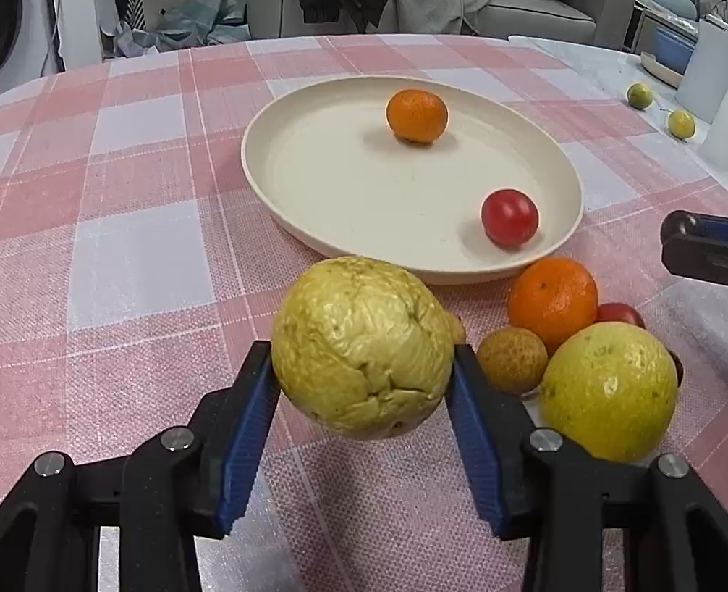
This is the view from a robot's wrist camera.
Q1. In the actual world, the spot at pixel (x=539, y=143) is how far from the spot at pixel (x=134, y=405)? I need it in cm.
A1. It comes to 27.3 centimeters.

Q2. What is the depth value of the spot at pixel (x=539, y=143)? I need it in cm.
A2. That's 26.5 centimeters.

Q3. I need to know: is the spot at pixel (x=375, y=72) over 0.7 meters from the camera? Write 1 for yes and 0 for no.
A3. 0

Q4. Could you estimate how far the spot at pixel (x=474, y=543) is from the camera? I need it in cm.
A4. The depth is 13.1 centimeters.

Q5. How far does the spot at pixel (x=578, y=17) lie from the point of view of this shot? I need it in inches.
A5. The camera is 47.6 inches from the spot at pixel (x=578, y=17).

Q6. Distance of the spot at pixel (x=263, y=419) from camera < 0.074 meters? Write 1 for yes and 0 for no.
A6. 0

